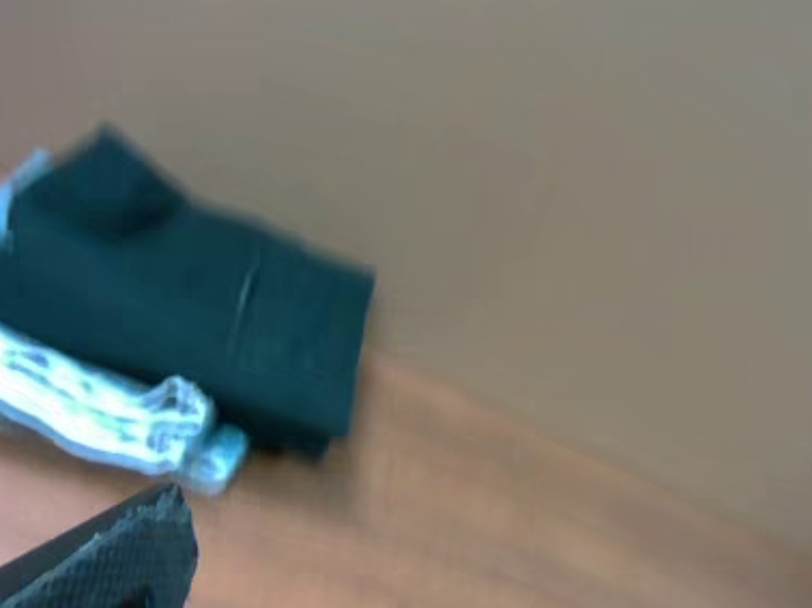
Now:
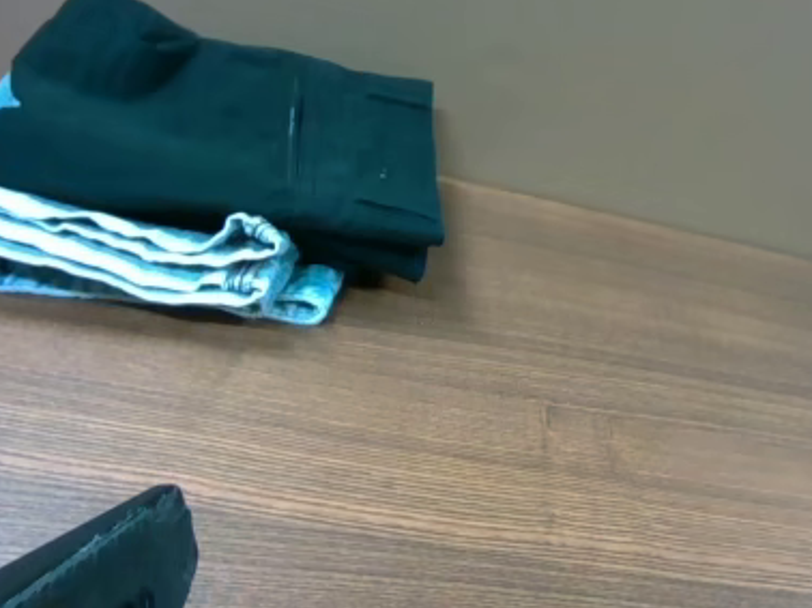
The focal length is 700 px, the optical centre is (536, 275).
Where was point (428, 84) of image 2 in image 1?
[370, 281]
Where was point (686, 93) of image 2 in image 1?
[587, 332]
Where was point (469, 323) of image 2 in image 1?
[351, 508]
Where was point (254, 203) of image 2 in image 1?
[192, 367]
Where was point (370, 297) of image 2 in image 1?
[270, 470]
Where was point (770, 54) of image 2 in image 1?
[661, 318]
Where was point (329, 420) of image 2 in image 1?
[202, 586]
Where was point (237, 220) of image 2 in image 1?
[173, 383]
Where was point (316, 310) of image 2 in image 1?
[218, 471]
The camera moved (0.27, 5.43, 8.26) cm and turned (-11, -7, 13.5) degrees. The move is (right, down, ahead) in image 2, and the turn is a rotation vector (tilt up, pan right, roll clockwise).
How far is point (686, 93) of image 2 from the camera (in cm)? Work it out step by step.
In image 1: (587, 332)
Lens distortion: small
With the camera's turn undone = (587, 332) rotated by (11, 7, -13.5) degrees = (670, 174)
Disparity in y = 174 - 93 = 81 px
Pixels from centre = 174 - 275 = -101 px
Depth = (focal length * move down - pixels from centre * move ahead) / disparity = (700 * 5.43 - (-101) * 8.26) / 81 = (3801 - (-834.26)) / 81 = 4635.26 / 81 = 57.2 cm
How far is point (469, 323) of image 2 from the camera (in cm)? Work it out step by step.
In image 1: (351, 508)
Lens distortion: small
With the camera's turn undone = (351, 508) rotated by (11, 7, -13.5) degrees = (486, 388)
Disparity in y = 388 - 323 = 65 px
Pixels from centre = 388 - 275 = 113 px
Depth = (focal length * move down - pixels from centre * move ahead) / disparity = (700 * 5.43 - 113 * 8.26) / 65 = (3801 - 933.38) / 65 = 2867.62 / 65 = 44.1 cm
